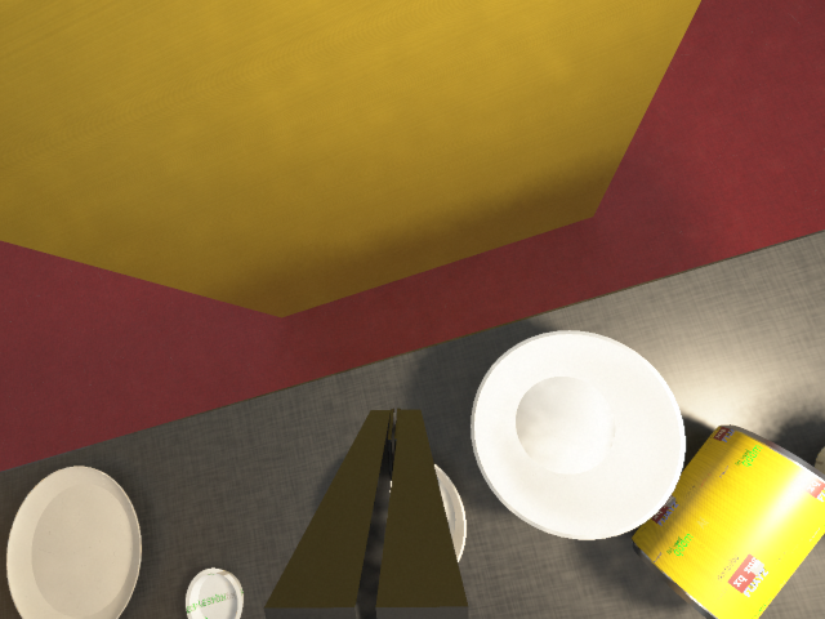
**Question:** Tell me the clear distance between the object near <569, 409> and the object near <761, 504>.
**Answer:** 1 centimetre

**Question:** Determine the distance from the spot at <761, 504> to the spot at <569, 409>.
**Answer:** 13 centimetres

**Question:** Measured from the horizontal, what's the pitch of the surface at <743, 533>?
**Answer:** 14°

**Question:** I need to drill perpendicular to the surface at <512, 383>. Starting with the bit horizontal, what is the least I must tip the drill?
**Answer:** 36°

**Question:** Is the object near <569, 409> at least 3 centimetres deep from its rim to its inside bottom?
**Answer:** yes

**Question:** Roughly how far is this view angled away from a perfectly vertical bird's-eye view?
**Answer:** 16°

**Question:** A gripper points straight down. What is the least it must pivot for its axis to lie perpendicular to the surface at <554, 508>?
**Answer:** 59°

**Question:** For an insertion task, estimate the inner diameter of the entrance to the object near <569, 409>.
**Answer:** 14 centimetres

